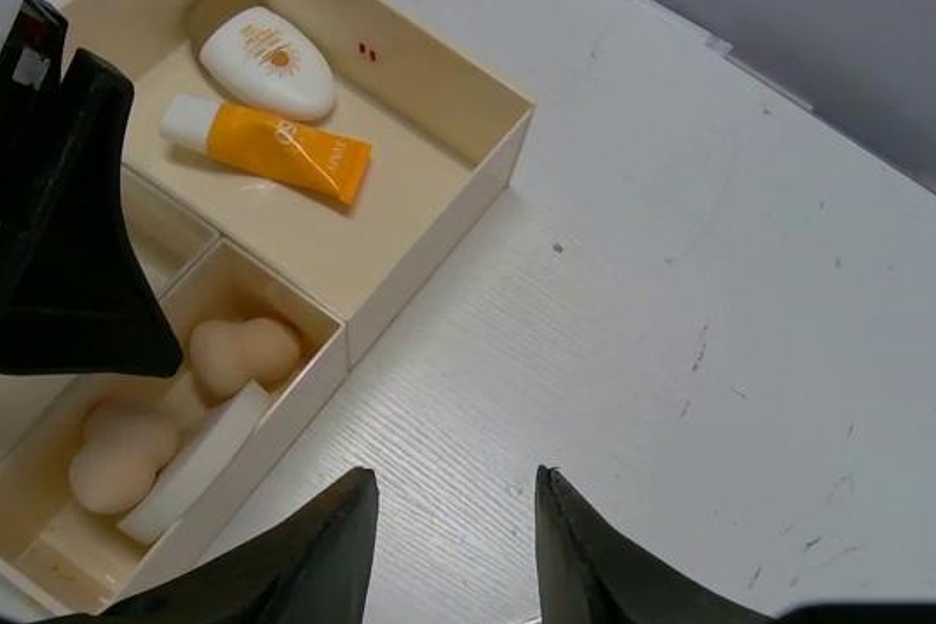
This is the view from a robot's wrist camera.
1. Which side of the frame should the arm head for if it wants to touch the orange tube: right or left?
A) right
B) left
B
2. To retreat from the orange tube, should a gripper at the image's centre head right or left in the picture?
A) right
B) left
A
